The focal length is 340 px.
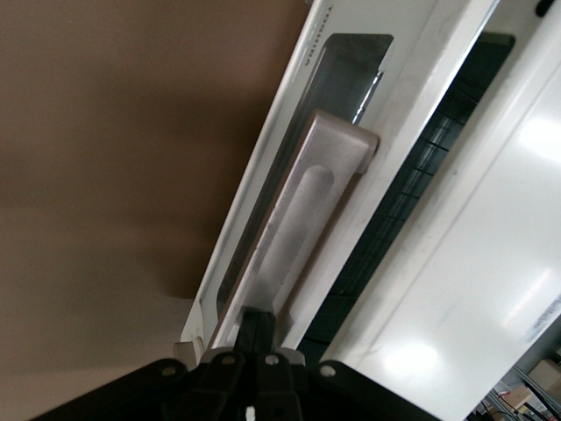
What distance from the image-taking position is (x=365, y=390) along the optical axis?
0.302 ft

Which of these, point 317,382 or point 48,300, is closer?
point 317,382

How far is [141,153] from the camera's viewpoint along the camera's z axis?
0.889ft

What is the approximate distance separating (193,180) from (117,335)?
0.194m

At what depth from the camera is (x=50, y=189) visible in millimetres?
257

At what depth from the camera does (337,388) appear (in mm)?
93

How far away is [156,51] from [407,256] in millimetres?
219

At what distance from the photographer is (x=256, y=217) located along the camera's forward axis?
0.887 ft

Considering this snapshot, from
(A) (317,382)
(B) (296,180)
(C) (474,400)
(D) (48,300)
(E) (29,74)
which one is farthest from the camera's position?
(D) (48,300)

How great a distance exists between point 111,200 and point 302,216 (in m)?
0.211

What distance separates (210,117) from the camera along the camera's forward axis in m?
0.279

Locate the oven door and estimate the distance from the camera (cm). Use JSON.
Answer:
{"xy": [289, 189], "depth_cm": 12.8}

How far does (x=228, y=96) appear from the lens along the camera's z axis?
0.905ft

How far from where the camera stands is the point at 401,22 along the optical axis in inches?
5.86

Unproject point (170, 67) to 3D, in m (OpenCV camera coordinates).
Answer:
(-0.084, -0.106, 0.248)

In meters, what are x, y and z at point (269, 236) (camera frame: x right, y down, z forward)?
(-0.006, 0.010, 0.135)

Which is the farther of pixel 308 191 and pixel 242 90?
pixel 242 90

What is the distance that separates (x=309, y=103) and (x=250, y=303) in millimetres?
148
